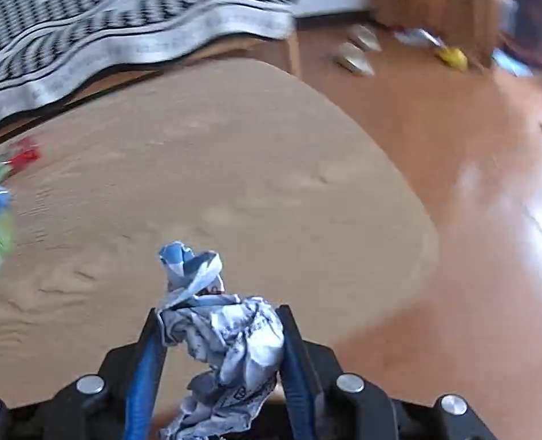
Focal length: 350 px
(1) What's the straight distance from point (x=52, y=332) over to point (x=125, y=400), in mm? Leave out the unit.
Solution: 239
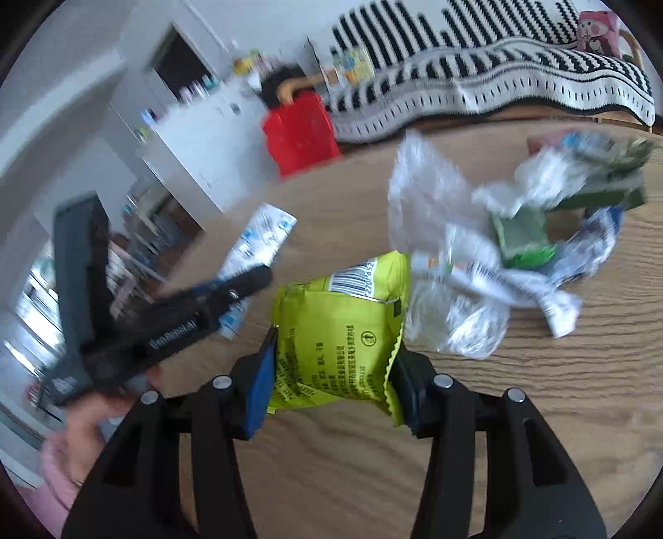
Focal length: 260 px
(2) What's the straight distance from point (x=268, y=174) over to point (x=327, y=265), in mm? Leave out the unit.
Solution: 1408
